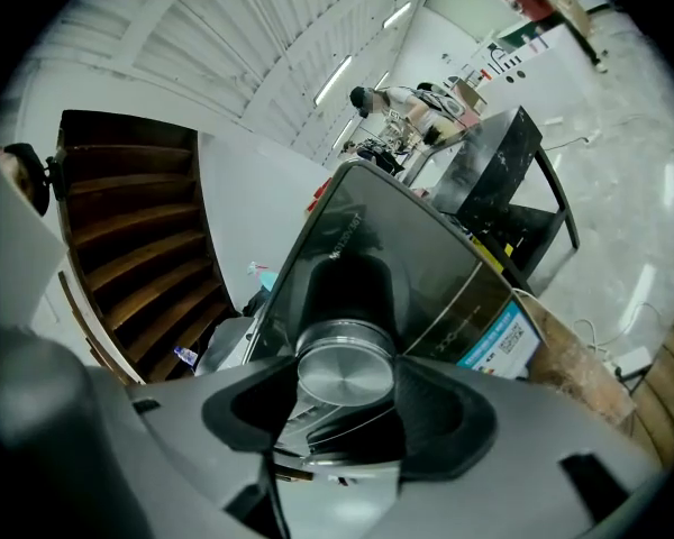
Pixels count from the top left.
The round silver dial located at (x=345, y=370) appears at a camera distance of 0.09 m.
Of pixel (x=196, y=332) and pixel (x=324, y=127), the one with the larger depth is pixel (x=324, y=127).
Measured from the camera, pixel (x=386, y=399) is 0.12 m away.
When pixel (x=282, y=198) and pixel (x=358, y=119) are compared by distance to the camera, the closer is pixel (x=282, y=198).
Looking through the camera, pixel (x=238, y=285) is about 1.76 m away.
